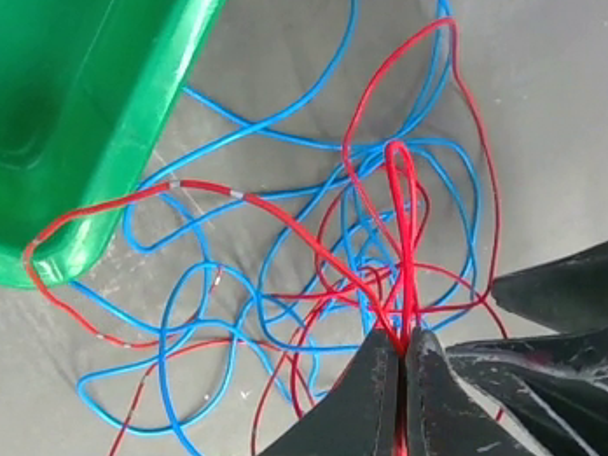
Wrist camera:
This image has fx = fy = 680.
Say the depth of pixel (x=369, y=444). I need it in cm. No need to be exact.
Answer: 8
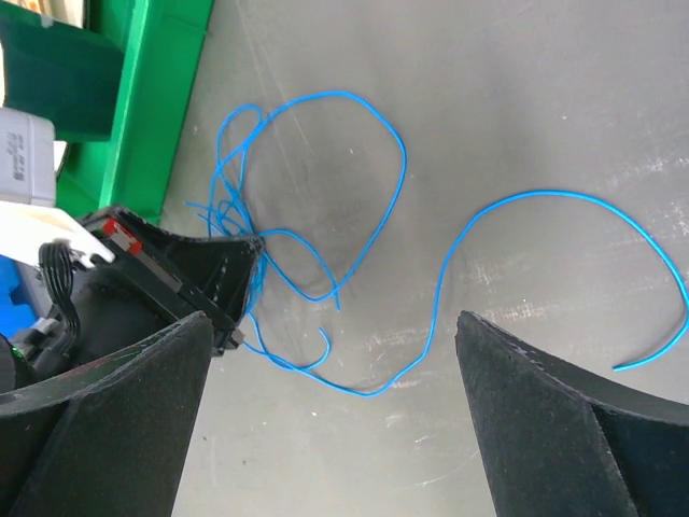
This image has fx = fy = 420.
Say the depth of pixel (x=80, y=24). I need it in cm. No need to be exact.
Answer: 34
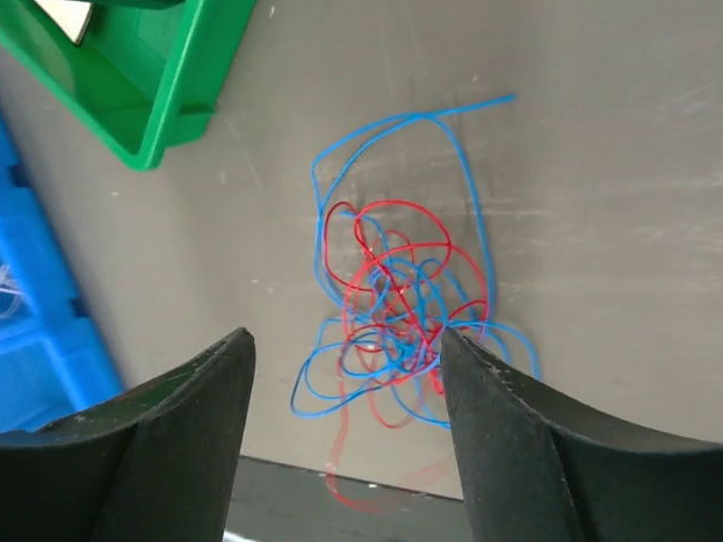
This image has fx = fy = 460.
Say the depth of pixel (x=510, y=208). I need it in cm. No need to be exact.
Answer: 26
